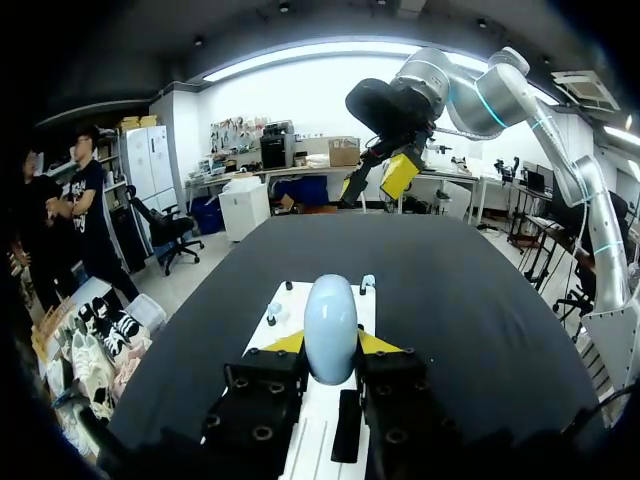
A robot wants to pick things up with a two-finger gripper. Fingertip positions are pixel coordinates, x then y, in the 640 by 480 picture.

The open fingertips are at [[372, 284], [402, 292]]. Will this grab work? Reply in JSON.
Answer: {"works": false, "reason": "slips"}

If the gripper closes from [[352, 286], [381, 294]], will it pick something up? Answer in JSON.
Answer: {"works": true}

